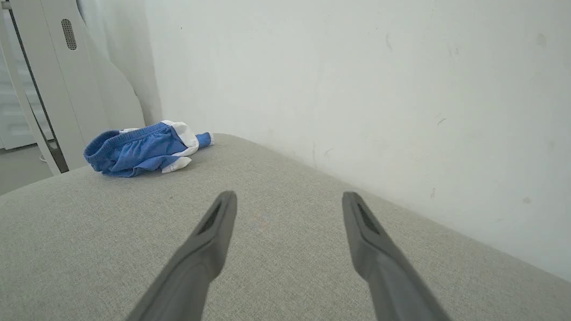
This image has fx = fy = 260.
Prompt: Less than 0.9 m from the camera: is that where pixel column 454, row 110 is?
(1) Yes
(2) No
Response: 1

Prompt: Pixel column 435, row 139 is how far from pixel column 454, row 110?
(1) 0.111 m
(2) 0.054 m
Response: 2

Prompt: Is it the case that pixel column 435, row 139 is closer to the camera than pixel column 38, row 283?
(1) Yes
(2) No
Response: 2

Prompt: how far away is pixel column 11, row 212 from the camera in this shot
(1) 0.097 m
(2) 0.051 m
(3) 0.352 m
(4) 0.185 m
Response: 3

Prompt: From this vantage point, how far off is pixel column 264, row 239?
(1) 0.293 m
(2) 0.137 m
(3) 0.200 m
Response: 1

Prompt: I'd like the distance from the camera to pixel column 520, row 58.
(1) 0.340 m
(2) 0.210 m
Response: 1

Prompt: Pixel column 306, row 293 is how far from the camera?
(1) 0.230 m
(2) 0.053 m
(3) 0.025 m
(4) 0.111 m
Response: 1

